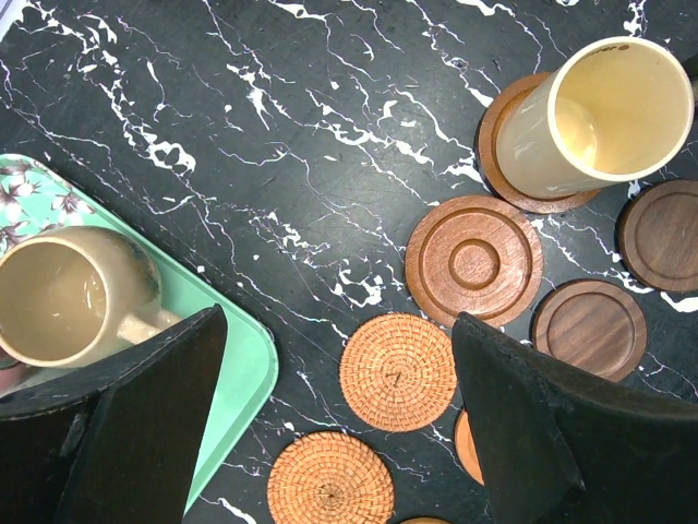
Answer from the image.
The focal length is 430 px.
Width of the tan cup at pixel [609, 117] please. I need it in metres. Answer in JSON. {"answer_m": 0.078}
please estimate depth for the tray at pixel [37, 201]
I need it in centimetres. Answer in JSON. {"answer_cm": 36.3}
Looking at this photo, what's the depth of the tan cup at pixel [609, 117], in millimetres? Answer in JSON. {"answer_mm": 305}
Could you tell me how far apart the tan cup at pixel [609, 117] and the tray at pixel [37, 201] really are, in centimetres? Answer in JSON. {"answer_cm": 46.0}
